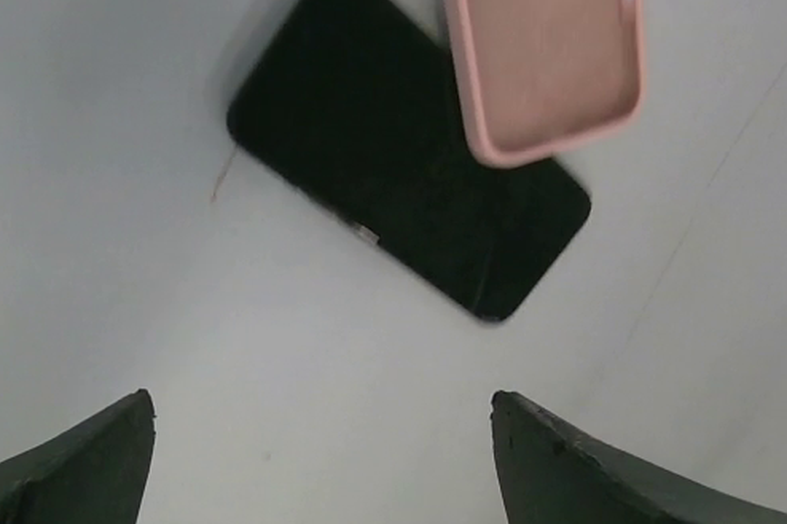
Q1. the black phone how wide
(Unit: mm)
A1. 62 millimetres.

